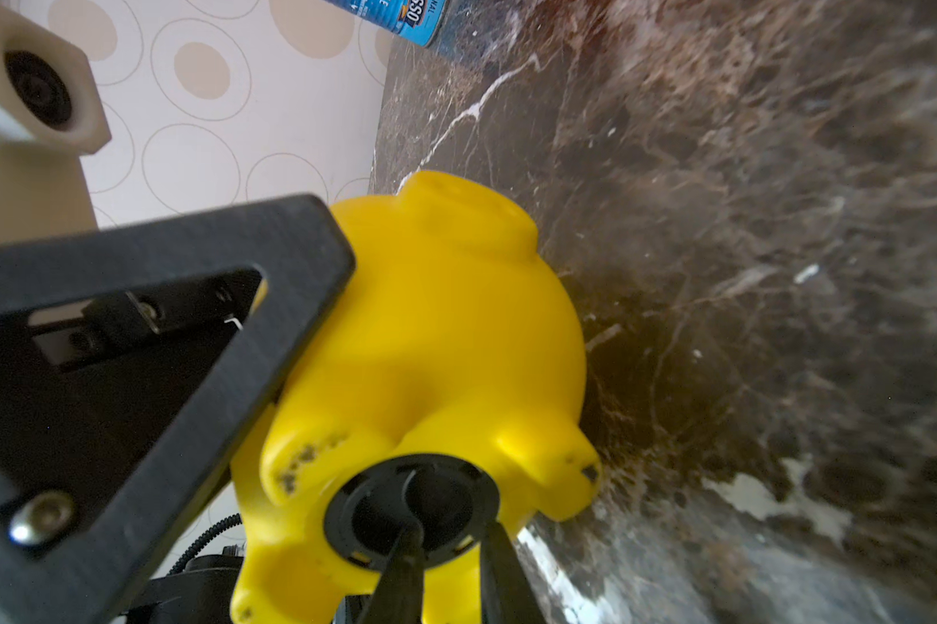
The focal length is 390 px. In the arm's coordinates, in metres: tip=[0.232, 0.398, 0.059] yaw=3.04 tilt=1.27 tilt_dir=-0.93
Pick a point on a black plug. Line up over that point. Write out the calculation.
Black plug: at (340, 518)
Going straight down, the gripper lands at: (453, 542)
Error right in the picture ~ 0.004 m
Error up in the picture ~ 0.006 m
Picture right, in the arm's axes = (cos(yaw), sin(yaw)) = (cos(3.04), sin(3.04)) = (-0.995, 0.101)
Picture up, in the arm's axes = (-sin(yaw), cos(yaw)) = (-0.101, -0.995)
Move = error right * picture right + error up * picture up = 0.004 * (-0.995, 0.101) + 0.006 * (-0.101, -0.995) = (-0.005, -0.006) m
Target = tip + move = (0.232, 0.398) + (-0.005, -0.006) = (0.227, 0.392) m
Distance to move = sqrt((-0.005)**2 + (-0.006)**2) = 0.008 m
Lined up before moving (within 0.02 m)? 0.008 < 0.02, so yes
